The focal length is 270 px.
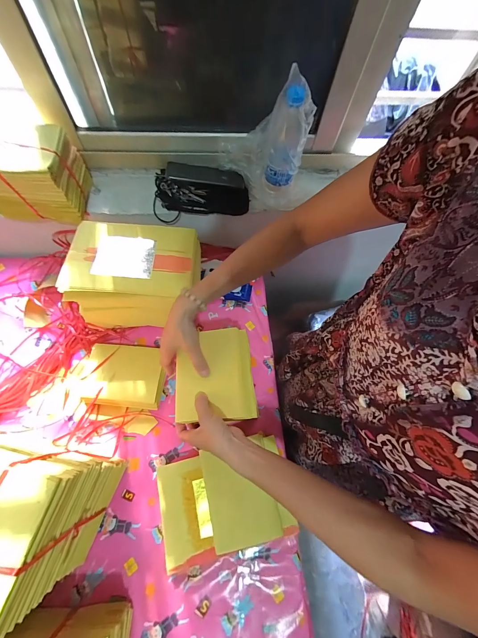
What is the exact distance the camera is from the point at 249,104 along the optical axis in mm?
599

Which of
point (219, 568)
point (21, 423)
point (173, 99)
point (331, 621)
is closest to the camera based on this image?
point (219, 568)

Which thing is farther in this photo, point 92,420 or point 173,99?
point 173,99

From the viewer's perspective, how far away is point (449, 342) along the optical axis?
0.197 m

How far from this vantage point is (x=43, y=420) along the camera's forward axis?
1.793 ft

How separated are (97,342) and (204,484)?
14.87 inches

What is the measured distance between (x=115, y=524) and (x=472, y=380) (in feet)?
1.942

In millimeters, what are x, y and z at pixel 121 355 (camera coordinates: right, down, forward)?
(-255, 79, 585)

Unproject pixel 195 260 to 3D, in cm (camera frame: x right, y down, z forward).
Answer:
(-8.7, -11.7, 54.2)

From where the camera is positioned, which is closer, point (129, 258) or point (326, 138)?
point (129, 258)

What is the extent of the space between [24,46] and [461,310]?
723 millimetres

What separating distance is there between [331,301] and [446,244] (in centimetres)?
90.7

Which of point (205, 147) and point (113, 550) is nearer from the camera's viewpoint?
point (113, 550)

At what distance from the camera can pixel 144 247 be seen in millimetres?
532

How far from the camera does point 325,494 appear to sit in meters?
0.318

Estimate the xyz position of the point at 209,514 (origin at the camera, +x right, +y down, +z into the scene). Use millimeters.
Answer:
(-53, 347, 478)

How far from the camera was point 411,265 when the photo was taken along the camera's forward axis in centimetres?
22.1

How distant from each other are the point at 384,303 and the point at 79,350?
24.38 inches

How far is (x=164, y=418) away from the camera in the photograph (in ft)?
1.853

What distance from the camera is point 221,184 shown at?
590 mm

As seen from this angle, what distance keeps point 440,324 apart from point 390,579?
240 mm

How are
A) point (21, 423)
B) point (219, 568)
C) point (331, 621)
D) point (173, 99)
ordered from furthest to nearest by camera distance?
point (331, 621) > point (173, 99) > point (21, 423) > point (219, 568)

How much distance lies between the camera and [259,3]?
331 millimetres
